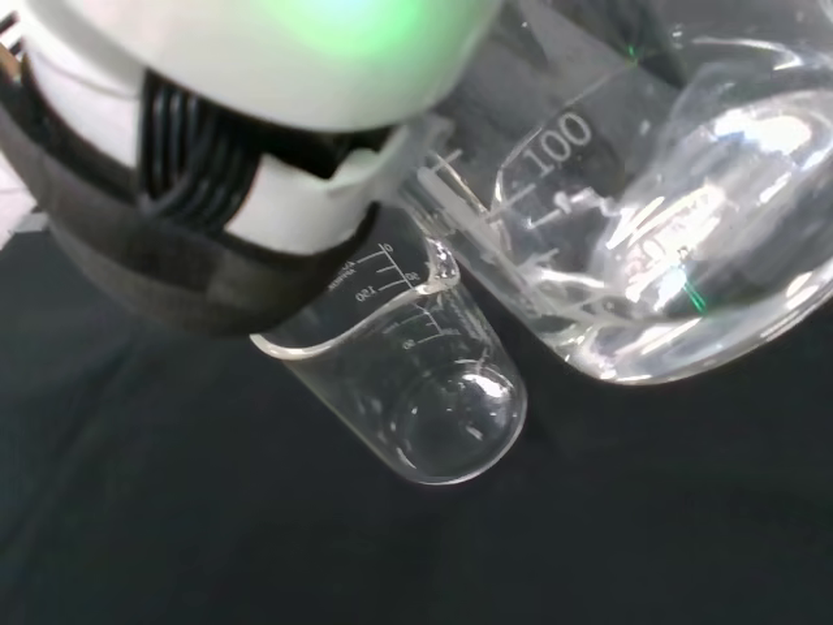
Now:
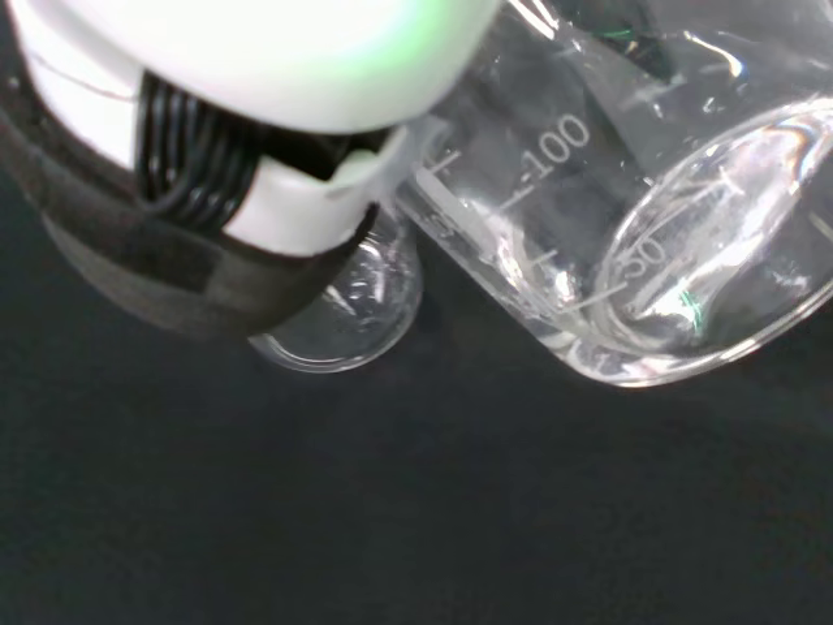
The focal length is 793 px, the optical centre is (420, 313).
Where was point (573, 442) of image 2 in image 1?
[667, 523]
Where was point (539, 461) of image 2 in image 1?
[636, 544]
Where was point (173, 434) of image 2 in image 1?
[333, 547]
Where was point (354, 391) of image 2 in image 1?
[474, 497]
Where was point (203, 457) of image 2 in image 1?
[356, 565]
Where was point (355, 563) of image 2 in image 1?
out of view
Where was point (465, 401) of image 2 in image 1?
[568, 496]
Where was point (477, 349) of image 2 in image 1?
[576, 450]
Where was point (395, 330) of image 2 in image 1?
[505, 441]
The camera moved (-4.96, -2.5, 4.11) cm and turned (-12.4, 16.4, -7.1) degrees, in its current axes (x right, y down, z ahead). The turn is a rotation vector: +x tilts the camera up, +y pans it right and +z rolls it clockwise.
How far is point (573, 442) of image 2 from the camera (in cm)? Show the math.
In image 1: (667, 523)
Lens distortion: small
Corrected for the turn = (667, 523) rotated by (12.4, -16.4, 7.1) degrees = (413, 354)
Disparity in x = 413 - 573 = -160 px
Pixels from centre = 413 - 420 = -7 px
Depth = (focal length × move right - pixels from centre × move ahead) / disparity = (793 × (-4.96) - (-7) × 4.11) / (-160) = (-3933.28 - (-28.77)) / (-160) = -3904.51 / (-160) = 24.4 cm
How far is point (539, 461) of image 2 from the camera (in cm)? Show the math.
In image 1: (636, 544)
Lens distortion: small
Corrected for the turn = (636, 544) rotated by (12.4, -16.4, 7.1) degrees = (382, 371)
Disparity in x = 382 - 539 = -157 px
Pixels from centre = 382 - 420 = -38 px
Depth = (focal length × move right - pixels from centre × move ahead) / disparity = (793 × (-4.96) - (-38) × 4.11) / (-157) = (-3933.28 - (-156.18)) / (-157) = -3777.1 / (-157) = 24.1 cm
